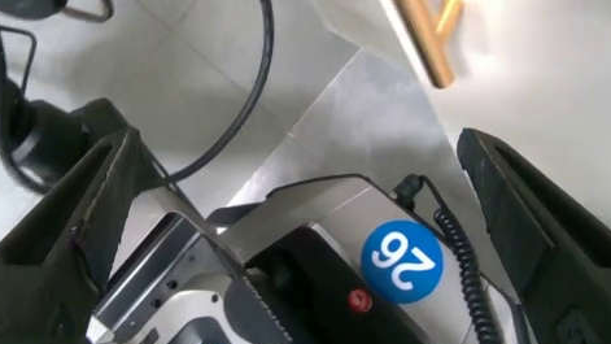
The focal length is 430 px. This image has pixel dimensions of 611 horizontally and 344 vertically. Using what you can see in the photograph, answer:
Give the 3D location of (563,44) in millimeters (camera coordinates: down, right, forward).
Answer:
(-74, 149, 253)

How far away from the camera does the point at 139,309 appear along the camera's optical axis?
0.440 m

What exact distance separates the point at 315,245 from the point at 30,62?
49.7 cm

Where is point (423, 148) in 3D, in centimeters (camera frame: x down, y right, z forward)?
(-4.2, 20.9, 77.3)

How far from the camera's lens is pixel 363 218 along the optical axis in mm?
609

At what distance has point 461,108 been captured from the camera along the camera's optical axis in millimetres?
451

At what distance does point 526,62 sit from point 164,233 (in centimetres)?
35.8

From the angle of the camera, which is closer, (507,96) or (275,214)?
(507,96)

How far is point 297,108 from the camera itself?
36.74 inches

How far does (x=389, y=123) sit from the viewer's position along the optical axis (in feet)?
2.682

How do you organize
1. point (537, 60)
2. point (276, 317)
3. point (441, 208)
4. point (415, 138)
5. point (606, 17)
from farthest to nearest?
point (415, 138) > point (441, 208) > point (276, 317) > point (537, 60) > point (606, 17)

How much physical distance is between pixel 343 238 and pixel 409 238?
9.3 centimetres

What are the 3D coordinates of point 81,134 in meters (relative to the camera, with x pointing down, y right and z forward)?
(-0.049, -0.292, 0.526)

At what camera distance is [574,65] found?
26.3cm

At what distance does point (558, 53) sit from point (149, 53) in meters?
0.610

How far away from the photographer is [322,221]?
2.087ft

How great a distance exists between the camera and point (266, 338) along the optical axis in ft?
1.353

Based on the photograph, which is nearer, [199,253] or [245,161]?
[199,253]

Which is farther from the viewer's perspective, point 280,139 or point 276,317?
point 280,139

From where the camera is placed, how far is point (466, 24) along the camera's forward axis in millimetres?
308

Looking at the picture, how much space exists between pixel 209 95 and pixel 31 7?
567 millimetres

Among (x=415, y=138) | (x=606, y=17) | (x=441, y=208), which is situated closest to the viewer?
(x=606, y=17)

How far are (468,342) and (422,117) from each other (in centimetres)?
40.1
